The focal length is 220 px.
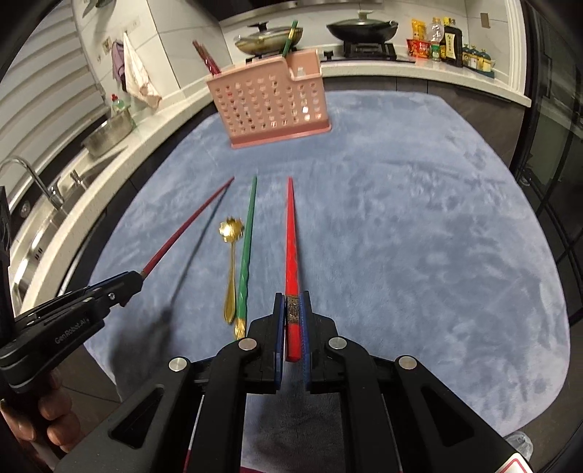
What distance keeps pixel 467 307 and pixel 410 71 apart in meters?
0.77

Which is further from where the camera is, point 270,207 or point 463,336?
point 270,207

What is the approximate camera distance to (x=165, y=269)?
243 mm

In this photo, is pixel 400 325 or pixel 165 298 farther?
pixel 165 298

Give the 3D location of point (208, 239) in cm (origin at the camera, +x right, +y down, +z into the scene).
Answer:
(-10.0, -0.6, 25.5)

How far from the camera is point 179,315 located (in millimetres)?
203

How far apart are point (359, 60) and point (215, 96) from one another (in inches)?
25.19

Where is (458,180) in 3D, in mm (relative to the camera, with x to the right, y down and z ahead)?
(215, -83, 227)

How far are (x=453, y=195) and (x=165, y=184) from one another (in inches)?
18.45

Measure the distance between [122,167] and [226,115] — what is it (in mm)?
291

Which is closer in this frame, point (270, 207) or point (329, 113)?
point (270, 207)

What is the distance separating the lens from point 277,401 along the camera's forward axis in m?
0.14

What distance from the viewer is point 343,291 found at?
0.18m

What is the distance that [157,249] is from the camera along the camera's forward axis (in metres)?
0.27

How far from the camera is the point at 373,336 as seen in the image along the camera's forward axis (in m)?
0.15

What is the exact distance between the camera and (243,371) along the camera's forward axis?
0.215 ft

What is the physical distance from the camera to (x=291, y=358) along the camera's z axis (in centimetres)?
10.5

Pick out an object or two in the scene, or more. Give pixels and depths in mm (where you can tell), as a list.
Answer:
- pink holder [272, 106]: 313 mm
- bright red chopstick [290, 237]
- green chopstick [246, 251]: 228 mm
- blue mat [419, 226]: 202 mm
